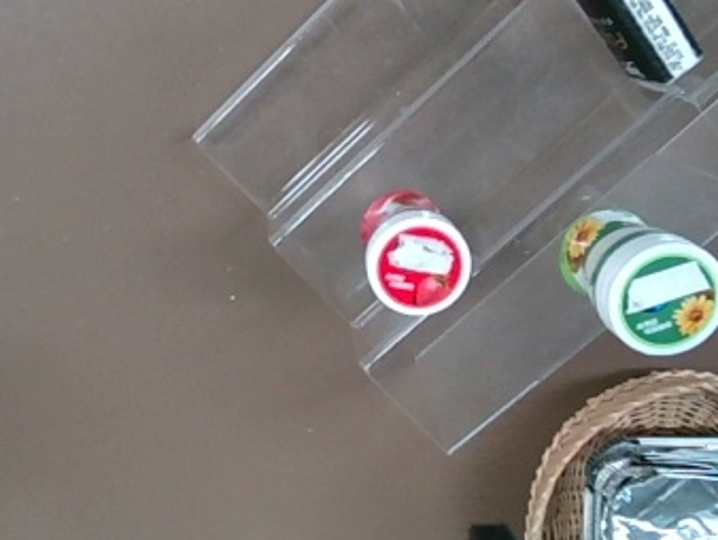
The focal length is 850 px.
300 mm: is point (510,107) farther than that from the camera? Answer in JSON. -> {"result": true}
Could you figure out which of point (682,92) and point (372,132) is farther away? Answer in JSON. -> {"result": "point (372,132)"}
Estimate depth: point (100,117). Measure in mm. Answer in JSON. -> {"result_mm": 572}
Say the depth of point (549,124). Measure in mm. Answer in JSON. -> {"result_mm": 598}
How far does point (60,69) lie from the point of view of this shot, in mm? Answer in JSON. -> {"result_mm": 560}
